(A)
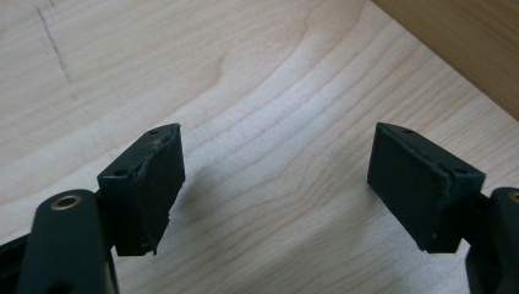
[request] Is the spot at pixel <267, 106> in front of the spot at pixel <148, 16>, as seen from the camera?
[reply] Yep.
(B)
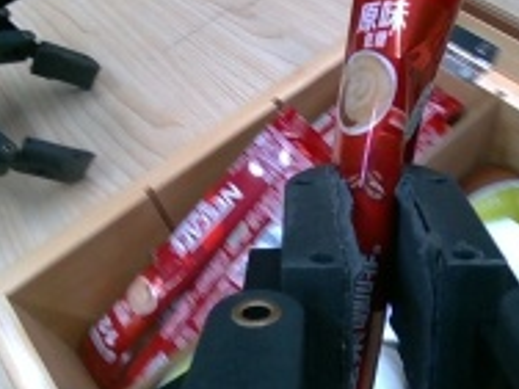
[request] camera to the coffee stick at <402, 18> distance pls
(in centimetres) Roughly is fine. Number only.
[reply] 9
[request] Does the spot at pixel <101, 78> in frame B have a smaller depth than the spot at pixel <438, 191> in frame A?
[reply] Nope.
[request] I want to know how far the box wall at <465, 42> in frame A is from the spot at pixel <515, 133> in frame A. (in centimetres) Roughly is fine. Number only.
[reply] 4
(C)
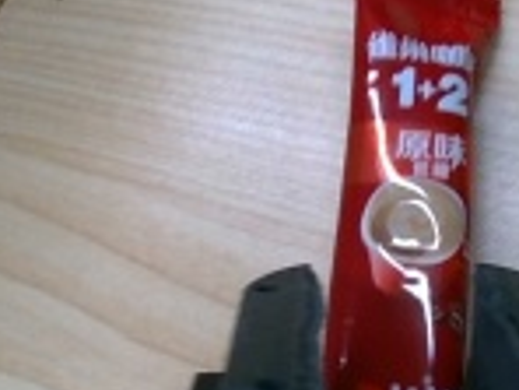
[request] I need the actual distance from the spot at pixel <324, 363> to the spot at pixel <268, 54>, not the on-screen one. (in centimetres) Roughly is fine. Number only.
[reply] 7
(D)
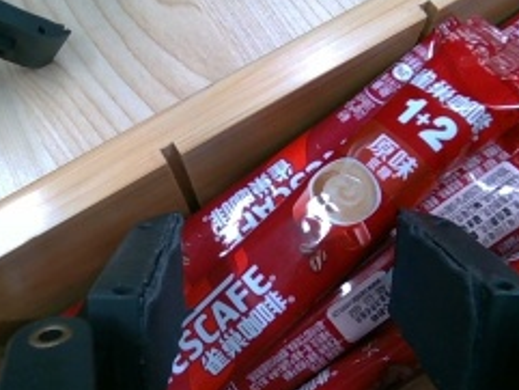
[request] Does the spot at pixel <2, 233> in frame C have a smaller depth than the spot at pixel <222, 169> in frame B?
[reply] Yep.
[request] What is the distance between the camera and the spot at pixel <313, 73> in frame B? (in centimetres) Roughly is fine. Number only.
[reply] 28
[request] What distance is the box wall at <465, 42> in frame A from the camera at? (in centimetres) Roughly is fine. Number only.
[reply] 11
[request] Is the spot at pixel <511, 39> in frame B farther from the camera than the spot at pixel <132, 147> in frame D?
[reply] Yep.
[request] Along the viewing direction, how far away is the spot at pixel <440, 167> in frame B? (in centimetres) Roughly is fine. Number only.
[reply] 25
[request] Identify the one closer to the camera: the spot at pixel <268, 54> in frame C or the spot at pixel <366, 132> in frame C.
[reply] spot at pixel <366, 132> in frame C
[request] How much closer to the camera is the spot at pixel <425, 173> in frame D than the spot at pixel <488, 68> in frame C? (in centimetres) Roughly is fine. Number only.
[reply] 4
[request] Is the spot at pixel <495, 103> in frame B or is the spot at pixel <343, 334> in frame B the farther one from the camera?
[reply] spot at pixel <495, 103> in frame B
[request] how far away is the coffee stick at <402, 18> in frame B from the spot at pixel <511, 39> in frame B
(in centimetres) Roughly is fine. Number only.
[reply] 19
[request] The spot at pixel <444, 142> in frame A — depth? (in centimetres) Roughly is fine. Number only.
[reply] 11
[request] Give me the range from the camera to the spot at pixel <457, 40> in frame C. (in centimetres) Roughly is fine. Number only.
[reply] 13
